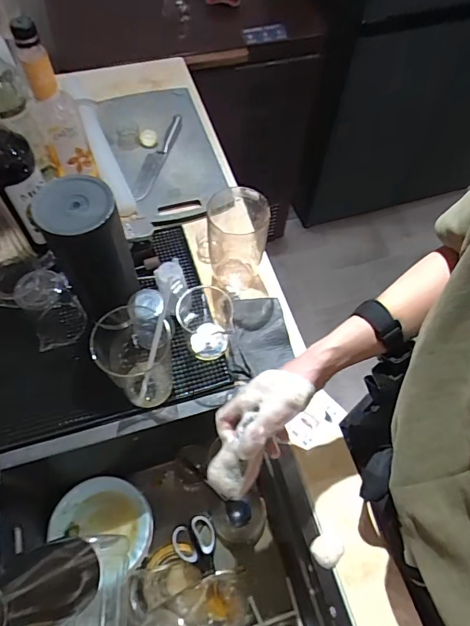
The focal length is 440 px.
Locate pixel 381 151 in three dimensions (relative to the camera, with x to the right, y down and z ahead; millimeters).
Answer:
(499, -551, 1486)

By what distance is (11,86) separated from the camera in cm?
64.7

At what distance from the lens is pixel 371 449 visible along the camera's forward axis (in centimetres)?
54.9

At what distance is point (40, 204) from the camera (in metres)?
0.47

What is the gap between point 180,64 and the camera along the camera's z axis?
0.91 meters

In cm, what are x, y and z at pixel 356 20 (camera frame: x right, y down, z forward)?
(28.9, -69.7, 104.1)

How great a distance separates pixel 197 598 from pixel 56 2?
123.9 cm

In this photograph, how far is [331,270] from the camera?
158.0cm

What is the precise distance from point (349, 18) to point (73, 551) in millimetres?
1186

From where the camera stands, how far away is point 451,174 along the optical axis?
161.4 centimetres

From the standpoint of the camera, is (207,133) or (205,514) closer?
(205,514)

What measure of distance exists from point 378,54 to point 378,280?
0.70 metres

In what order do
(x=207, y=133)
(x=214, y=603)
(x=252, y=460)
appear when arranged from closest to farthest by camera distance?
1. (x=252, y=460)
2. (x=214, y=603)
3. (x=207, y=133)

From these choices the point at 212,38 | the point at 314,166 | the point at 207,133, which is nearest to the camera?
the point at 207,133

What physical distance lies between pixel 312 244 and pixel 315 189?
195 millimetres

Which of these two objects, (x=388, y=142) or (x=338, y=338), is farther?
(x=388, y=142)

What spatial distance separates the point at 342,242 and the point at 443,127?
50.4cm

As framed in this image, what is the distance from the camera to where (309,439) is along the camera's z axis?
0.58 m

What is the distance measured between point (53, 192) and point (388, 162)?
4.386ft

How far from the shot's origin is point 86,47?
45.29 inches

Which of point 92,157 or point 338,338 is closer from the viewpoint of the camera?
point 338,338

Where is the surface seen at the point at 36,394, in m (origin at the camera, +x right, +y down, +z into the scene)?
(-0.289, 0.118, 0.634)

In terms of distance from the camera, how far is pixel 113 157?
77.4cm
